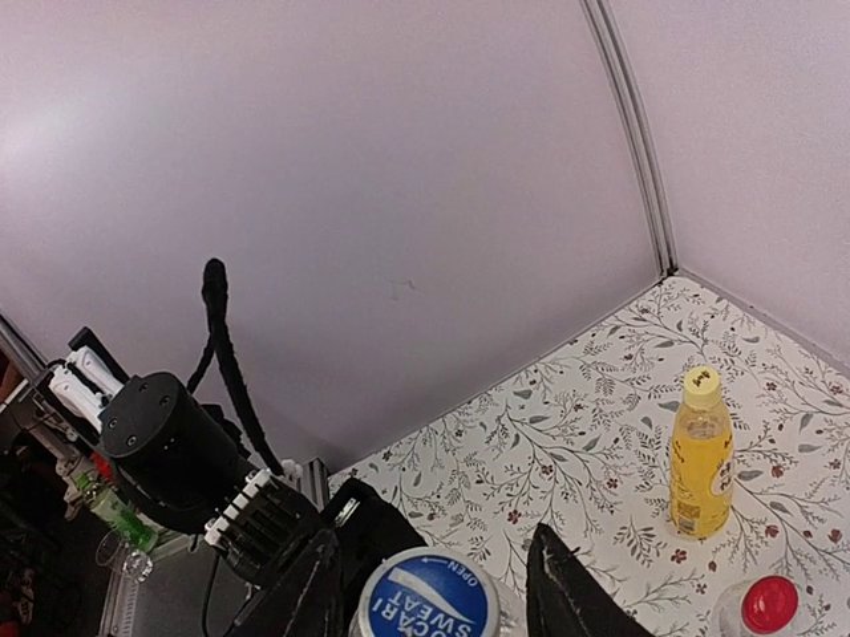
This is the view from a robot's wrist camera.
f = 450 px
(1) Starting at the yellow bottle at (700,445) and applying the offset to the blue-white cap at (429,591) twice, on which side of the blue-white cap at (429,591) do you land, right or left?
Solution: left
(2) If something is placed just right of the yellow bottle at (700,445) in the picture, is it on the side of the yellow bottle at (700,445) that faces the blue-white cap at (429,591)?
Solution: no
(3) Comparing closeness to the camera, which of these claims is accurate: the blue-white cap at (429,591) is nearer or the red cap at (768,607) is nearer?
Solution: the blue-white cap is nearer
(4) If the gripper swept sideways toward the red cap at (768,607), which of its sides, right or left, would the gripper reach first, as seen from the camera?
Solution: left
(5) If you crop this photo from the bottom edge upward, is the yellow bottle at (700,445) the last of the two to be cut away, compared with the red cap at (768,607)?
Solution: yes
